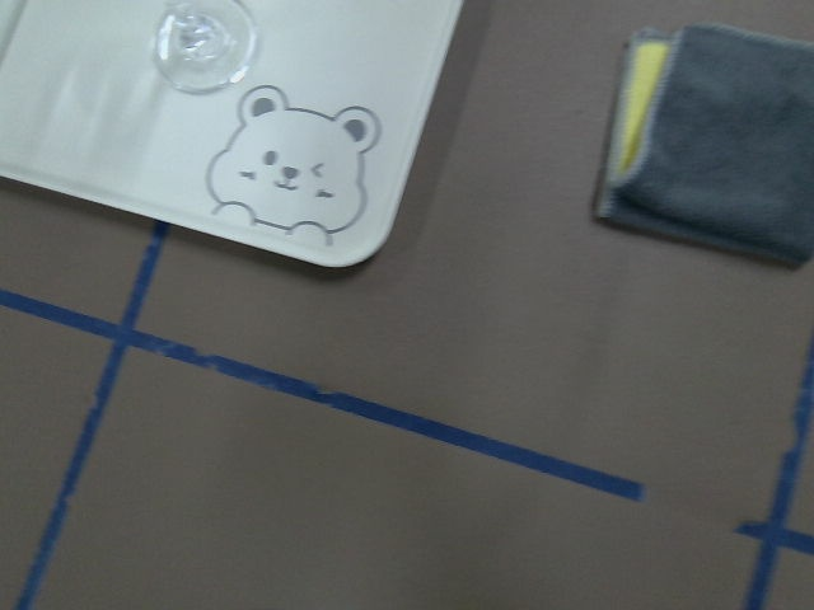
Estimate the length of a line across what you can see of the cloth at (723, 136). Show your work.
Actual span ≈ 13.2 cm
Endpoints: (700, 244), (746, 31)
Apparent span = √((746 - 700)² + (244 - 31)²) = 218 px
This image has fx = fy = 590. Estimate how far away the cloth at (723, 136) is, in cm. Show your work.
Depth = focal length · actual span / apparent span = 590 · 13.2 / 218 = 35.7 cm
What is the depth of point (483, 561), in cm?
33.0
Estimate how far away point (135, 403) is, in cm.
35.9
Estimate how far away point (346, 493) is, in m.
0.34
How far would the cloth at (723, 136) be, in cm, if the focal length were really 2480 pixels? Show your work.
Depth = focal length · actual span / apparent span = 2480 · 13.2 / 218 = 150.2 cm
